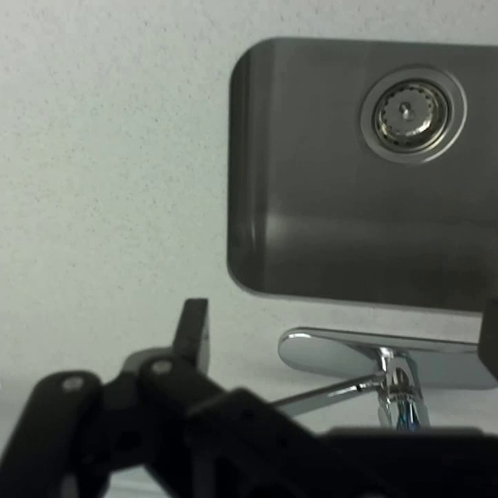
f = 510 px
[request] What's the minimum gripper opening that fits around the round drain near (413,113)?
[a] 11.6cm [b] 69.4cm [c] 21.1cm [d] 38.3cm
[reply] a
